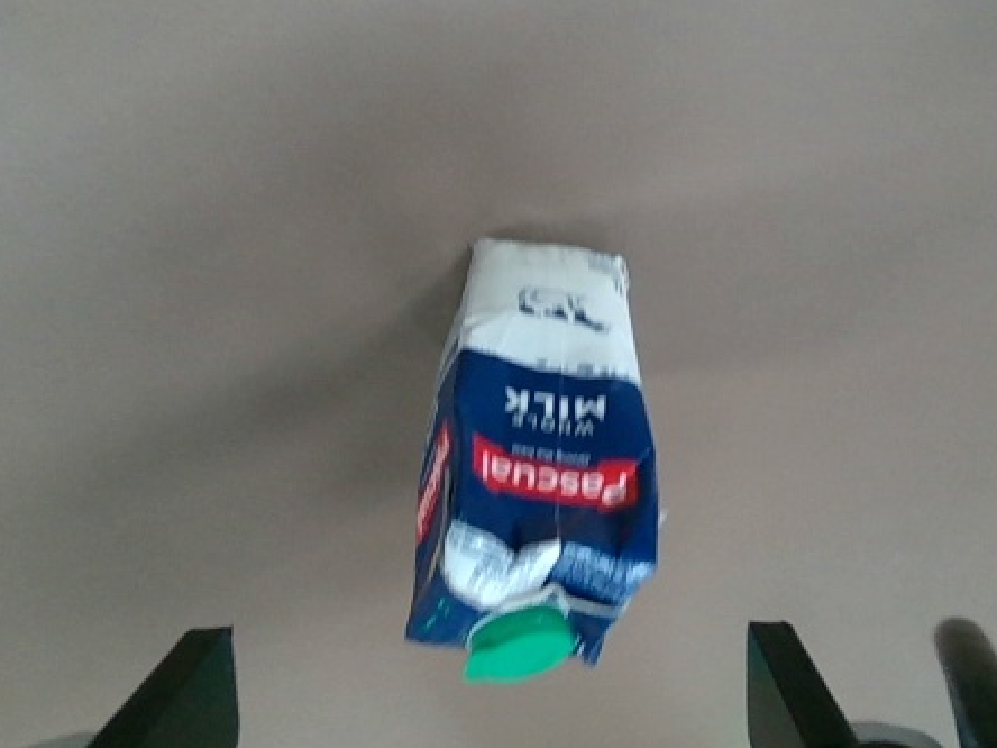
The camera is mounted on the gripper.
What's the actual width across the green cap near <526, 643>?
approximately 3.1 cm

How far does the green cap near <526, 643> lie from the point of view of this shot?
approximately 26.2 cm

